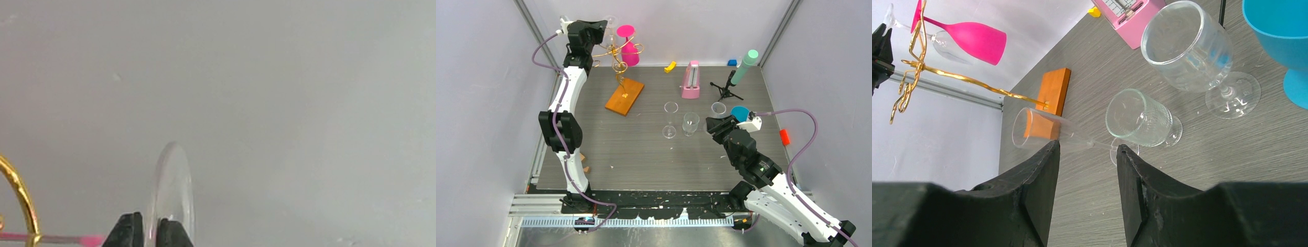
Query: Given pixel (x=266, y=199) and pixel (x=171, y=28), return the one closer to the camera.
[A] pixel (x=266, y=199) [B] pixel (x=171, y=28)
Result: [B]
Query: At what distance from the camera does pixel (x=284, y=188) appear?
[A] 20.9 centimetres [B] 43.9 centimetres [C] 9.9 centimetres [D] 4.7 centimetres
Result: [B]
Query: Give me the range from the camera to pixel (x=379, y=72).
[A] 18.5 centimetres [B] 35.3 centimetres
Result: [B]
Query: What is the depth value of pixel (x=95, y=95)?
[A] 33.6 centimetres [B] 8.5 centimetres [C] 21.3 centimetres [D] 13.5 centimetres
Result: [A]
